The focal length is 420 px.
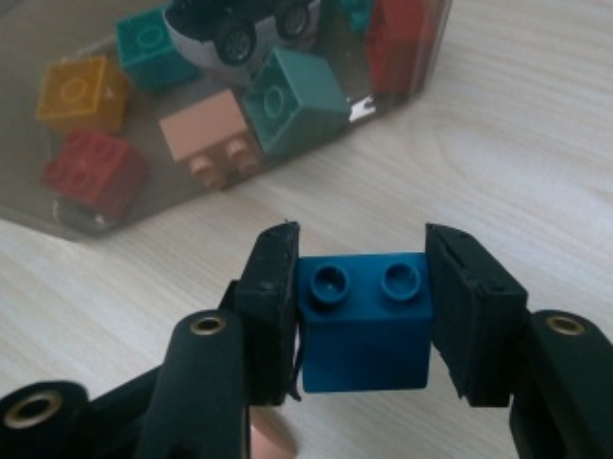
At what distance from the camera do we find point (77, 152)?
0.462 ft

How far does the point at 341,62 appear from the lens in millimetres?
151

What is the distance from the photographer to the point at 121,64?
116mm

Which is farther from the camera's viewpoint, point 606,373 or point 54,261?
point 54,261

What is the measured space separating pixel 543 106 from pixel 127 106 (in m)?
0.172

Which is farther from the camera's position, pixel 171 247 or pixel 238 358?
pixel 171 247

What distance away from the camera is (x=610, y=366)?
0.193 ft

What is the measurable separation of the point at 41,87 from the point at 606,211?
0.199m

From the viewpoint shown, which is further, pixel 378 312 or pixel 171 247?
pixel 171 247

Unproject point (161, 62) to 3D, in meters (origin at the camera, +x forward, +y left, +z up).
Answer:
(0.121, 0.041, 0.048)

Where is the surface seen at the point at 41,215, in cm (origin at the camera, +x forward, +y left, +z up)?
(16.5, 10.2, 0.6)

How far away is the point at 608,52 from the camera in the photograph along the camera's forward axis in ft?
0.615

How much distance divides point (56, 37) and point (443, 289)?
10.8cm

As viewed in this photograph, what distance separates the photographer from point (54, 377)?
177mm

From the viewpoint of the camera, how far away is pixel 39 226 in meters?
0.172

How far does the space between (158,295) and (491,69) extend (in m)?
0.186

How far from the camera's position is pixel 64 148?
0.137m
